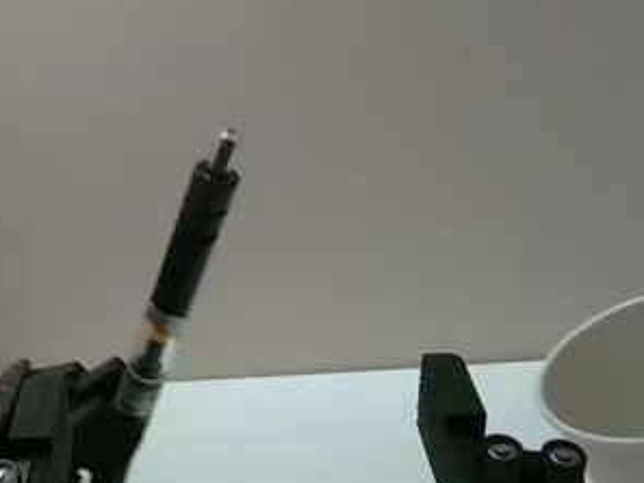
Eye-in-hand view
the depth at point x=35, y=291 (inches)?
33.1 in

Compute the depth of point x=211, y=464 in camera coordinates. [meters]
0.620 m

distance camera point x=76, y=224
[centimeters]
73.9 cm

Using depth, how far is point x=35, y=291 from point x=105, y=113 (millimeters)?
273 mm

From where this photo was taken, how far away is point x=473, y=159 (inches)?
19.9 in

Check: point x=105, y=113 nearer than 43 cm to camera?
no

